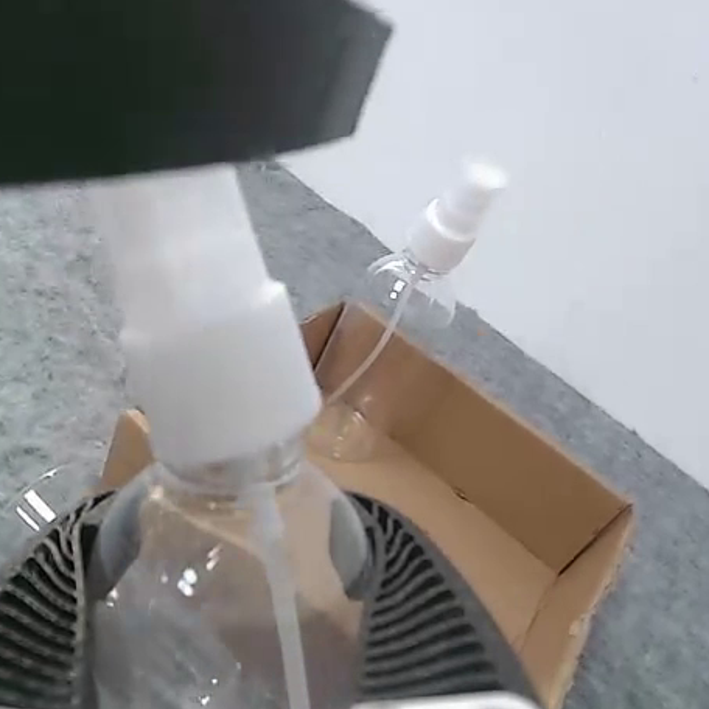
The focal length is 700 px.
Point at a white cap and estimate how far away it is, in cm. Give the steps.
Pixel: (442, 240)
Edge pixels: (426, 266), (484, 164)
Span in the image = sqrt((484 - 426)**2 + (266 - 164)**2) = 117 px
Actual span ~ 4.4 cm
Distance from the camera = focal length * actual span / span in the image = 700 * 4.4 / 117 = 26.3 cm
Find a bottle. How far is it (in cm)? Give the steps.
Pixel: (403, 291)
Edge pixels: (362, 283), (440, 328)
Span in the image = sqrt((440 - 362)**2 + (328 - 283)**2) = 90 px
Actual span ~ 3.9 cm
Distance from the camera = focal length * actual span / span in the image = 700 * 3.9 / 90 = 30.3 cm
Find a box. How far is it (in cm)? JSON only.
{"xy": [535, 532], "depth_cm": 33.3}
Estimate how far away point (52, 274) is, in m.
0.364
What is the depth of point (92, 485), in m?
0.274
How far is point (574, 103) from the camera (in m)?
0.420
